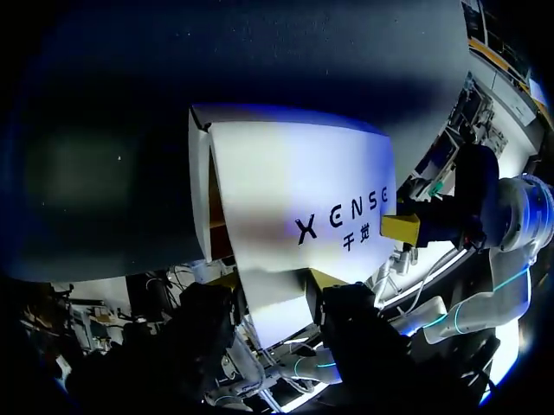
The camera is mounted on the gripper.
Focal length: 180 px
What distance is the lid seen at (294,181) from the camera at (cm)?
9.7
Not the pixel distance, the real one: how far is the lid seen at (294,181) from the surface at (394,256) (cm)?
154.6
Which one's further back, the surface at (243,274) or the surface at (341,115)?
surface at (341,115)
